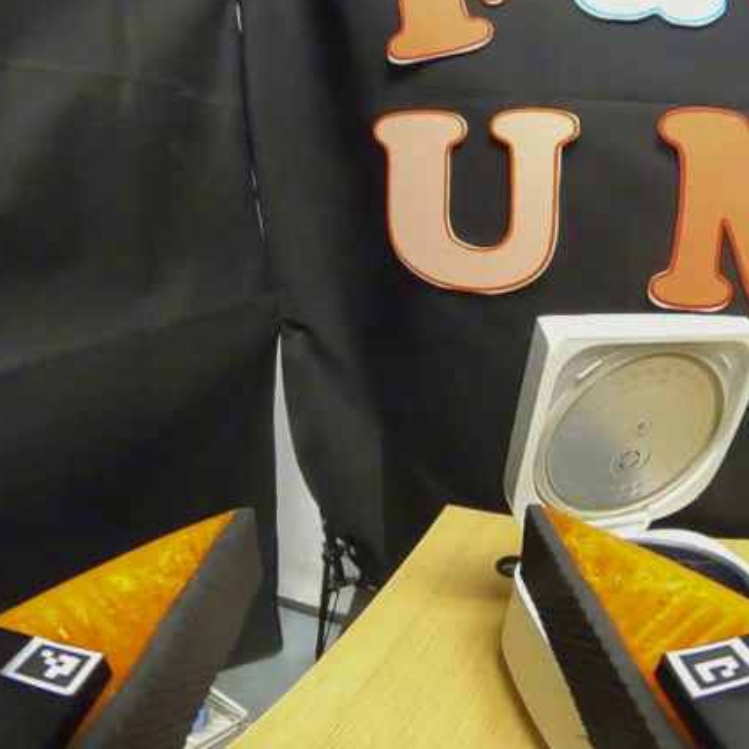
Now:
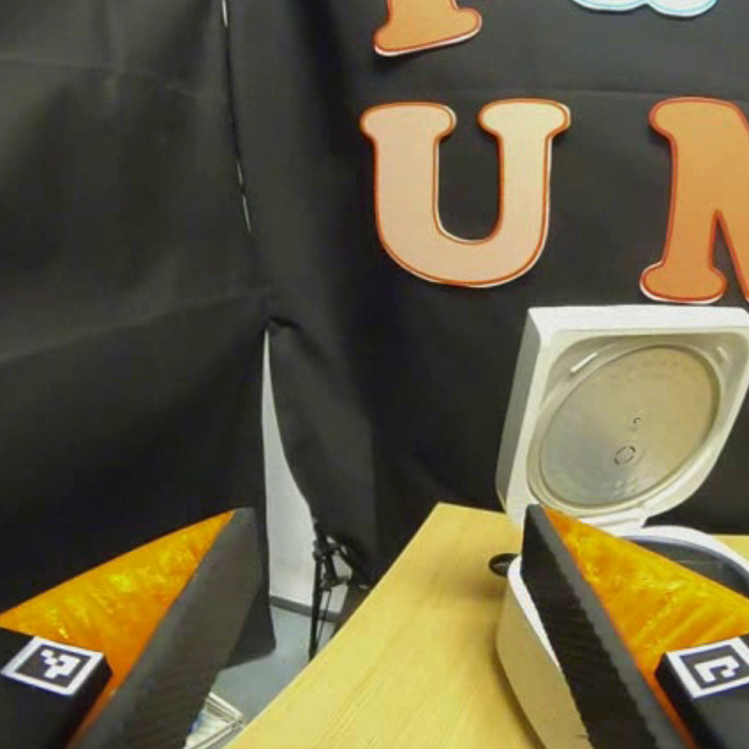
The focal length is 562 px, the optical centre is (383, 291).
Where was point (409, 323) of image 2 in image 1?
[420, 328]
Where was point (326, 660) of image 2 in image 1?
[333, 659]
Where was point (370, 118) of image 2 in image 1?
[383, 126]
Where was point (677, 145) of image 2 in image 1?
[685, 154]
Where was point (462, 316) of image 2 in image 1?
[473, 321]
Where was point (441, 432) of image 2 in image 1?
[449, 436]
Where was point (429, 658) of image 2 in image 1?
[434, 658]
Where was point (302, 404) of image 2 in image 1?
[313, 407]
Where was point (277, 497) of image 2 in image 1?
[287, 499]
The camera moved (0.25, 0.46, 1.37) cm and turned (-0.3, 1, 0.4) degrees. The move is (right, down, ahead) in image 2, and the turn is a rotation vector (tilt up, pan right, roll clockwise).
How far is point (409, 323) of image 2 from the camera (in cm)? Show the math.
In image 1: (420, 328)
Lens distortion: small
Without the rotation = (420, 328) rotated by (0.3, -1, -0.4) degrees = (410, 325)
Shift in y = 325 - 323 = 2 px, too small to triangulate
Depth ≈ 93.1 cm
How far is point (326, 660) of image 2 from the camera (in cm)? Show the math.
In image 1: (333, 659)
Lens distortion: too large to triangulate
Depth ≈ 46.9 cm
